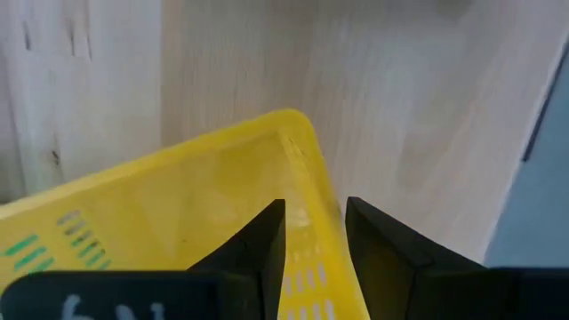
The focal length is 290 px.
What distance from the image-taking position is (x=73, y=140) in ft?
0.65

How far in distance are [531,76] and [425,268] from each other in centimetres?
16.1

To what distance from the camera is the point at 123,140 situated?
0.657 ft

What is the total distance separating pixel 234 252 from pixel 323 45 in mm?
120

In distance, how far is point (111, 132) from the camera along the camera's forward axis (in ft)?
0.65

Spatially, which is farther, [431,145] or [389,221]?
[431,145]

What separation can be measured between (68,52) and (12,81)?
0.04 metres

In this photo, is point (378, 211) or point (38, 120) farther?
point (38, 120)

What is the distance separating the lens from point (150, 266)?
7.20 inches

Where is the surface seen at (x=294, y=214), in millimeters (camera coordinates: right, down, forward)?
(4, 33, 180)

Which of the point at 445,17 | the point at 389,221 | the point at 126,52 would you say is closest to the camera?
the point at 389,221

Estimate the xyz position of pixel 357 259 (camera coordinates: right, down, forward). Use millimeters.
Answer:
(23, 33, 96)

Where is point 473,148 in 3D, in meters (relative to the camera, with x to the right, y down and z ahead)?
(0.109, -0.008, 0.168)

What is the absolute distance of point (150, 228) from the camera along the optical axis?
0.18m

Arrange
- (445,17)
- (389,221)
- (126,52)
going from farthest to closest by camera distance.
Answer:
(126,52)
(445,17)
(389,221)

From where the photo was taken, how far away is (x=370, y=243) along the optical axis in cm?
8.5

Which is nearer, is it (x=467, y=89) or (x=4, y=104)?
(x=467, y=89)

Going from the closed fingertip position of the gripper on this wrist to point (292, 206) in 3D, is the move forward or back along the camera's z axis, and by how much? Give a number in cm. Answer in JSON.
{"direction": "forward", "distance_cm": 7.0}

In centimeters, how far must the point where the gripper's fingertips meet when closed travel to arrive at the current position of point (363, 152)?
7.0

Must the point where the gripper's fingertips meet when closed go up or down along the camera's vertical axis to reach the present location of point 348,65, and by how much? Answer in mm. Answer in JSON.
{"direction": "up", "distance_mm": 69}

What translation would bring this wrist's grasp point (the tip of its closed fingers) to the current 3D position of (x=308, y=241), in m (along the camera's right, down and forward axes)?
(0.002, 0.031, 0.069)

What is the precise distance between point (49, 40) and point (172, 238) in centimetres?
14.7

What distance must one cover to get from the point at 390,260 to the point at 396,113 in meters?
0.11

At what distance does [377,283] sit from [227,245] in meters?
0.04

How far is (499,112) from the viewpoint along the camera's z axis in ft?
0.54

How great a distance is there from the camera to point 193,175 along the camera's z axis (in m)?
0.17

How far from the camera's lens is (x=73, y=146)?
0.20 metres
